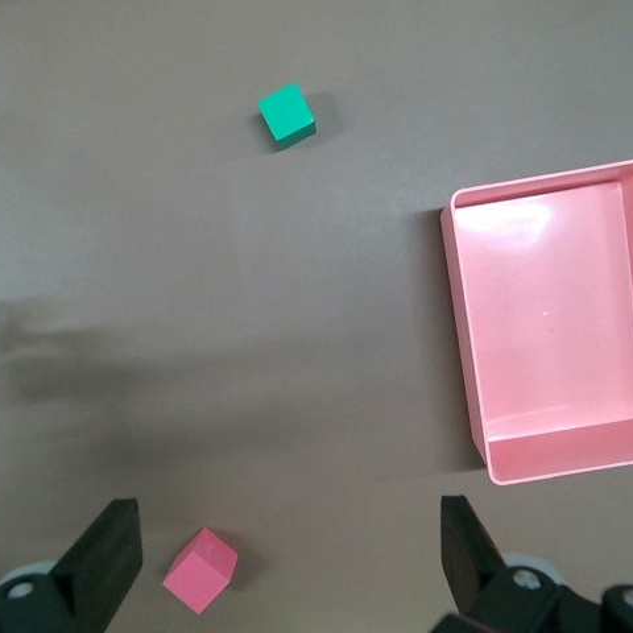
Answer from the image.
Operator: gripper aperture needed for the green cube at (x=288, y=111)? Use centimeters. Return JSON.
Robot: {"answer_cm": 5.2}
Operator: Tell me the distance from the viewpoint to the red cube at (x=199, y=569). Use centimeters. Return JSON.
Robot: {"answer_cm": 61.6}
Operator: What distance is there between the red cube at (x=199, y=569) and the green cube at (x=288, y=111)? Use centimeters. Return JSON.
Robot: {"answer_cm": 54.7}
